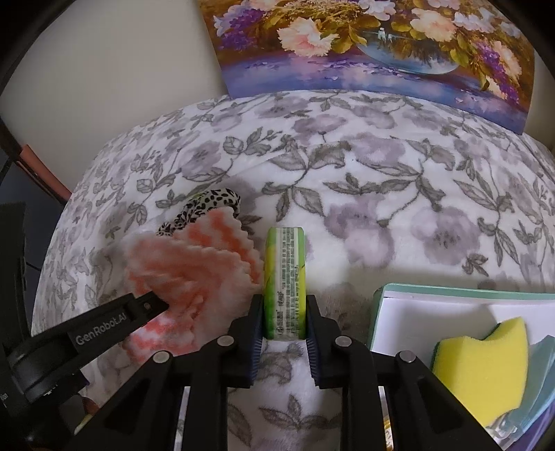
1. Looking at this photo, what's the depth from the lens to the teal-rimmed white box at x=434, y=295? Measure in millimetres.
about 112 mm
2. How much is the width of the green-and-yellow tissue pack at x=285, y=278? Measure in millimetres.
about 21 mm
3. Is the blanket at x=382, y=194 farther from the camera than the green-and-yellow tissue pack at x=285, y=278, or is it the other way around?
the blanket
